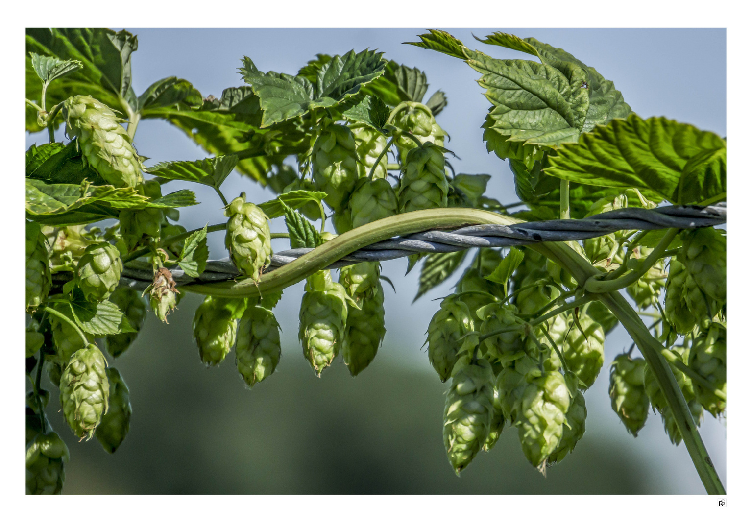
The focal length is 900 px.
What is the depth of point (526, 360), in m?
0.334
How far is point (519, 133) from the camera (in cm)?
37.1
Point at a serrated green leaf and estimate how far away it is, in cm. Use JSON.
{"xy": [646, 159], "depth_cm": 31.8}
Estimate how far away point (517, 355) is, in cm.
33.7
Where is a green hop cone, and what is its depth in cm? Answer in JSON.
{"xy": [468, 411], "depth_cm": 32.3}
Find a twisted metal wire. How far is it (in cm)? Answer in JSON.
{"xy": [472, 238], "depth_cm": 32.6}
